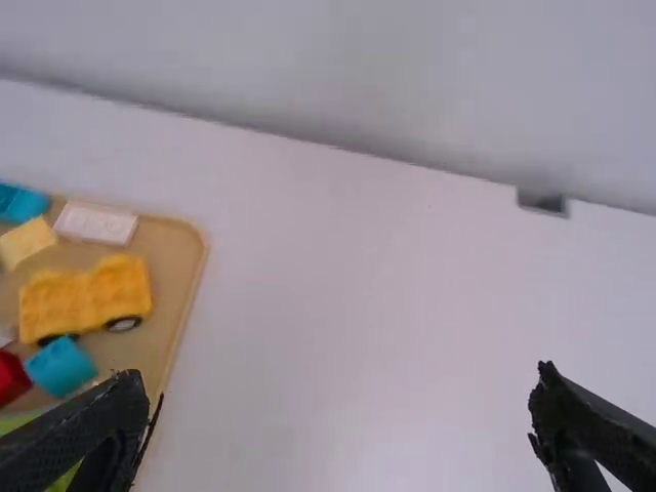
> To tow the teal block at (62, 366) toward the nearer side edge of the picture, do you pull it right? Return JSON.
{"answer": "no"}
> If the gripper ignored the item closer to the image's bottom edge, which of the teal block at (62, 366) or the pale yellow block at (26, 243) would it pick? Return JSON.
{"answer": "the pale yellow block"}
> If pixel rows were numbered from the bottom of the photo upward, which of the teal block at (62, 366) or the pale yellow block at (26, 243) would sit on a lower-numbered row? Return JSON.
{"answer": "the teal block"}
